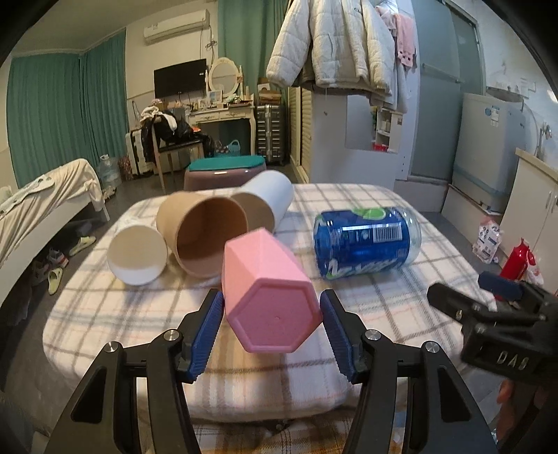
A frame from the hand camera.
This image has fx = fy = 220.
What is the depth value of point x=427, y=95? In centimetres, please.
Roughly 92.8 centimetres.

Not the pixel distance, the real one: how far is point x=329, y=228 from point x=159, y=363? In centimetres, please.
Straight line: 16.8 centimetres.

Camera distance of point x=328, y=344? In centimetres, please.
Roughly 15.8 centimetres from the viewpoint.

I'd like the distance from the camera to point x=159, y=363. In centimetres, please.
Estimated at 5.8 centimetres.

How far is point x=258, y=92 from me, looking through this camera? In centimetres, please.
Roughly 210.1 centimetres.

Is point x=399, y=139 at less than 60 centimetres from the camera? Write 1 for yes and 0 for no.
0

